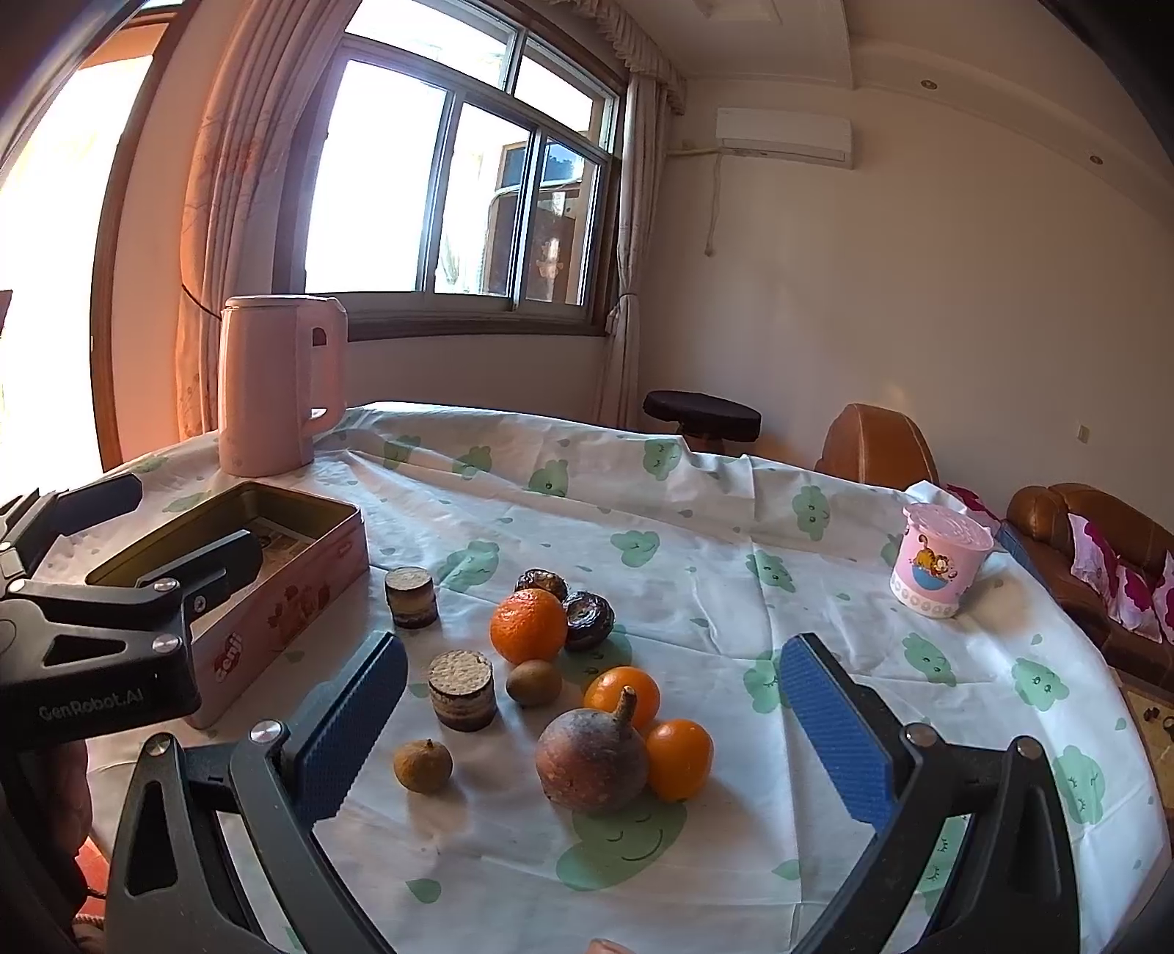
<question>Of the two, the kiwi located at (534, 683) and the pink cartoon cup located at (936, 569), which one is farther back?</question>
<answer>pink cartoon cup</answer>
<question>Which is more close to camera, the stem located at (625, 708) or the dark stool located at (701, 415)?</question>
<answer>stem</answer>
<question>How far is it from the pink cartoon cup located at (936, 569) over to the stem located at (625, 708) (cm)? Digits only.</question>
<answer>33.3</answer>
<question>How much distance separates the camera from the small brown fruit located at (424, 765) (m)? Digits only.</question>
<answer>0.159</answer>
